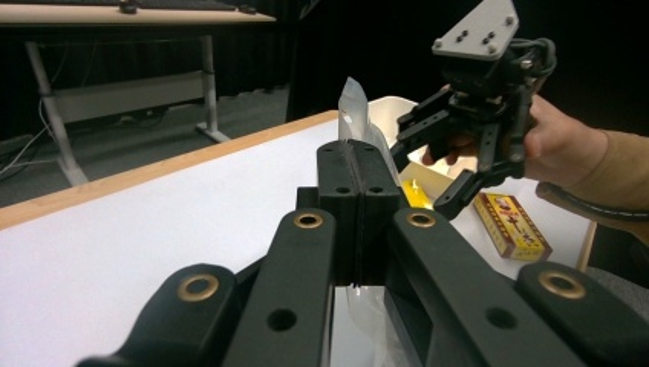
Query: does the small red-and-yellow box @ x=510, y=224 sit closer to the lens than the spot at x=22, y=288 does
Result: No
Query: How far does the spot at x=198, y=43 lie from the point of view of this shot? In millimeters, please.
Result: Around 2072 mm.
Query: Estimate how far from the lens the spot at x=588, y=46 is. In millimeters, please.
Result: Roughly 682 mm.
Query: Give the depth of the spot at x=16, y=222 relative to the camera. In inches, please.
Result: Depth: 15 in.
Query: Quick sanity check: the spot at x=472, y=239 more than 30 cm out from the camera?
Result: Yes
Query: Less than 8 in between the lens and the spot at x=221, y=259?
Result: No
